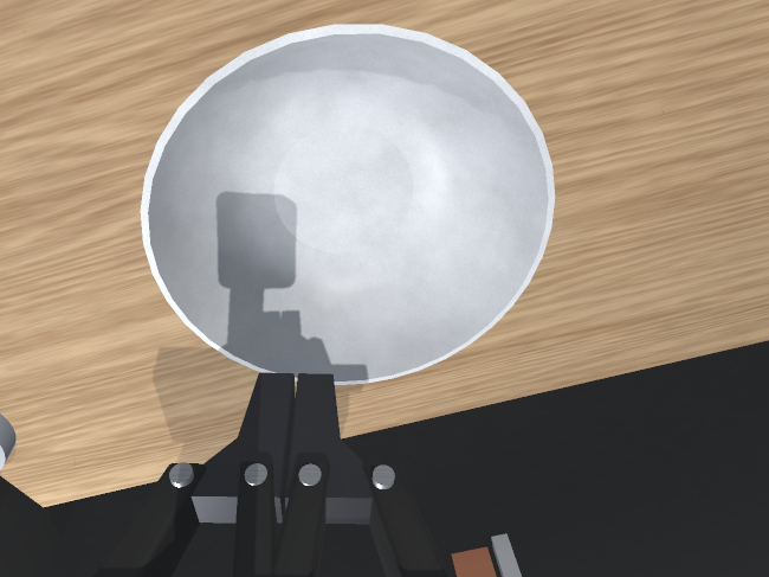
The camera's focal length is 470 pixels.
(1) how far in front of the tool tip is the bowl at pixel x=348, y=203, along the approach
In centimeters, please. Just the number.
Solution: 15.2
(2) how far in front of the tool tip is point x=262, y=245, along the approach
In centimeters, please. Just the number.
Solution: 14.2
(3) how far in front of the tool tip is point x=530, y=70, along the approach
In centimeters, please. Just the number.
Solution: 16.3
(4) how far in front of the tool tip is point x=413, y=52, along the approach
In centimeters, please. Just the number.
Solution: 11.4
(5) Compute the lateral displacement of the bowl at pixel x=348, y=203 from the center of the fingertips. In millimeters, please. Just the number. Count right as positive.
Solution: 15
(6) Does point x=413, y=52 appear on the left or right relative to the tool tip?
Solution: right
